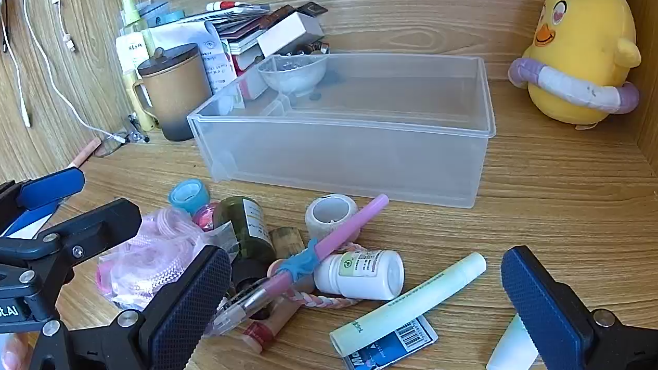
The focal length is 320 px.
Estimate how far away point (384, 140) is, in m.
0.227
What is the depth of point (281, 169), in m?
0.278
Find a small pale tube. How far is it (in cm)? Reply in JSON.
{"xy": [512, 350], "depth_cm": 13.7}
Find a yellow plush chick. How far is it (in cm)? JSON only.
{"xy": [582, 43], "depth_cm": 25.2}
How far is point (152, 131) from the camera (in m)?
0.429
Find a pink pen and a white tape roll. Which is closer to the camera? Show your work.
Pink pen: pixel (314, 258), depth ≈ 18.3 cm
White tape roll: pixel (330, 216), depth ≈ 23.1 cm
Comparison: 18.3 < 23.1
Answer: pink pen
